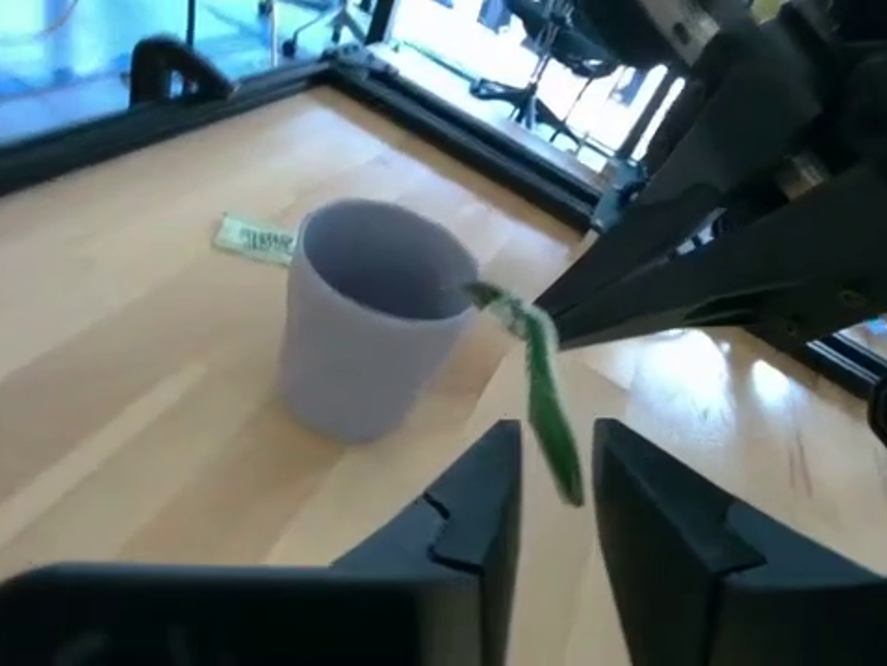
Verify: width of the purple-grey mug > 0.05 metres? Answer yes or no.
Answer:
Yes
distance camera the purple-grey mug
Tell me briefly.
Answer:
The z-distance from the camera to the purple-grey mug is 0.248 metres.
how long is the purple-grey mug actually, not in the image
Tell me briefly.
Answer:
The estimated length of the purple-grey mug is 0.122 metres.
